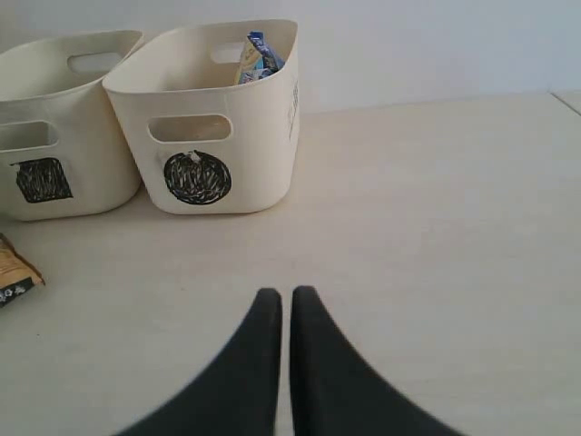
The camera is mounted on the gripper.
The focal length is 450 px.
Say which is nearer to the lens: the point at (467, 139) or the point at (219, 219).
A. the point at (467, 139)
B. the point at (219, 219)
B.

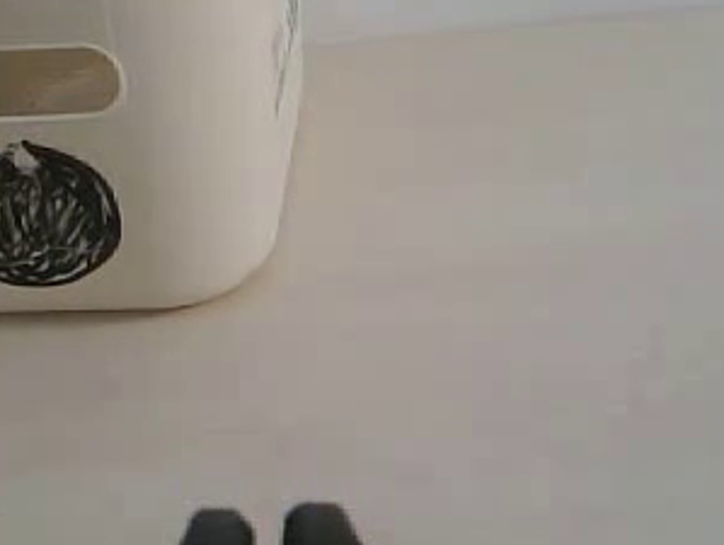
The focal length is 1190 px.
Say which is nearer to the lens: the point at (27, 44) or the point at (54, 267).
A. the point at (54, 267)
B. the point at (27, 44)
B.

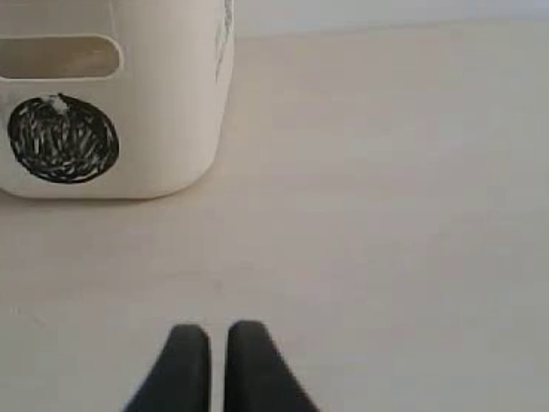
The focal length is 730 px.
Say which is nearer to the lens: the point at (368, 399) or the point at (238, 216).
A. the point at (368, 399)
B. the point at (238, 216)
A.

